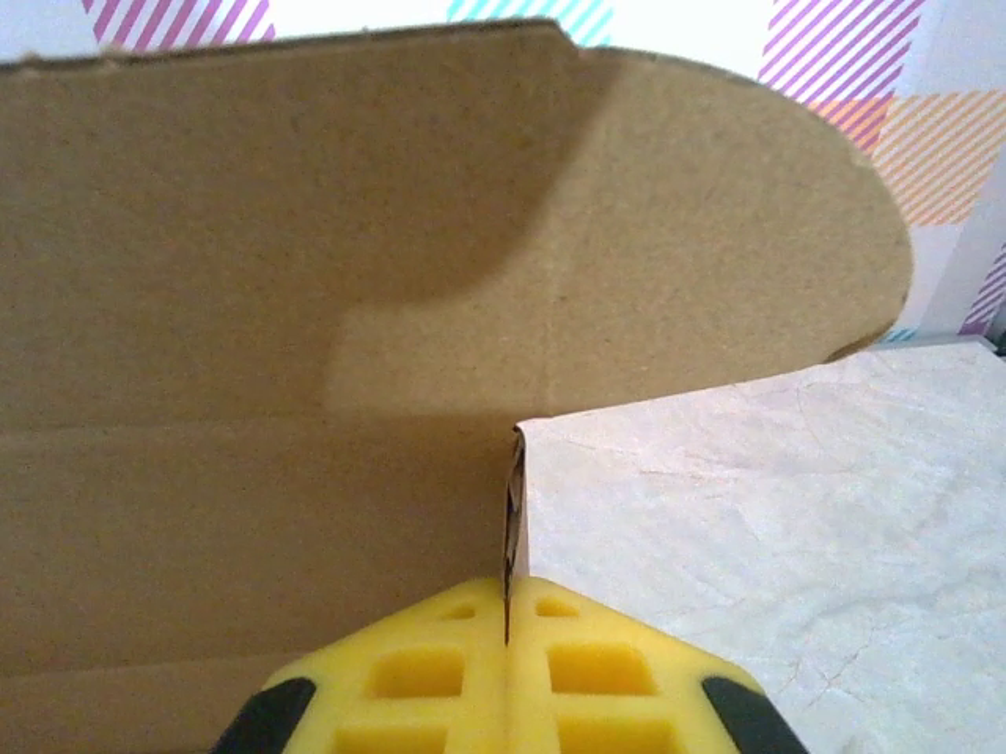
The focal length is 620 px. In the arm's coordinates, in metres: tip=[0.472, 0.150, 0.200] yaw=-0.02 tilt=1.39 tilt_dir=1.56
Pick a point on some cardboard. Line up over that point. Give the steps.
Cardboard: at (302, 267)
Where the gripper would land: below the image
Offset right in the image ≈ -0.020 m
Offset up in the image ≈ 0.009 m
Image right, in the arm's axes = (cos(yaw), sin(yaw)) = (cos(-0.02), sin(-0.02)) = (1.000, -0.020)
Image up, in the arm's axes = (-sin(yaw), cos(yaw)) = (0.020, 1.000)
Move = offset right * image right + offset up * image up = -0.020 * (1.000, -0.020) + 0.009 * (0.020, 1.000) = (-0.020, 0.009) m
Target = tip + move = (0.472, 0.150) + (-0.020, 0.009) = (0.452, 0.159) m
Length of the move = sqrt((-0.020)^2 + 0.009^2) = 0.022 m
Lined up already (within 0.02 m)? 0.022 >= 0.02, so no
